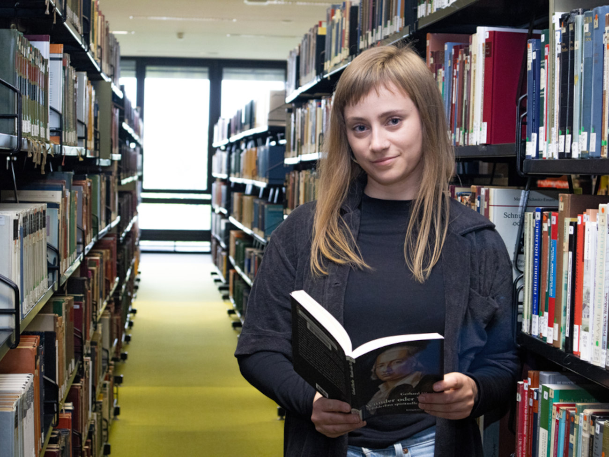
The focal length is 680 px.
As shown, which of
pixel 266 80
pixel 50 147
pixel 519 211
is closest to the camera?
pixel 519 211

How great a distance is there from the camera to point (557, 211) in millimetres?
1439

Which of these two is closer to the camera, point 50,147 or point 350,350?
point 350,350

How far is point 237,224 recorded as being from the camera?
7129 mm

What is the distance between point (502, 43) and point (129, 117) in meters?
5.50

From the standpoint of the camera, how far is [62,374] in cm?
233

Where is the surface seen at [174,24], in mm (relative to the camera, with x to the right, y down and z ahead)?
(-1599, -2504, 8352)

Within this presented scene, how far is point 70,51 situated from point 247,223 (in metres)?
3.36

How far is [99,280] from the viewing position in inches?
140

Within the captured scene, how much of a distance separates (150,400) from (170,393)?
0.55 feet

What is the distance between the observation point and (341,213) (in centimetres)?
141

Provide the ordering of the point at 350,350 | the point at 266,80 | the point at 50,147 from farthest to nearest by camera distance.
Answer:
the point at 266,80 > the point at 50,147 > the point at 350,350

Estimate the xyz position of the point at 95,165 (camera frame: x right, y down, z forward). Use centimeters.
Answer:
(-135, -41, 440)

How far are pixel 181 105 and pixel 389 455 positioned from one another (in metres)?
10.5

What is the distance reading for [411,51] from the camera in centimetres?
137

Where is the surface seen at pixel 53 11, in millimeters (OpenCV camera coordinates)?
(-793, -685, 2150)

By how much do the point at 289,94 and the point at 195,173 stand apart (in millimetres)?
6724

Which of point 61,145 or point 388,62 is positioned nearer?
point 388,62

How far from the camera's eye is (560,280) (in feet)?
4.50

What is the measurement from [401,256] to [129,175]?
5486 mm

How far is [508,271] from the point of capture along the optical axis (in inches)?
52.8

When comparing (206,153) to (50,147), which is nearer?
(50,147)

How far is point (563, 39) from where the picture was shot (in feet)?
4.42
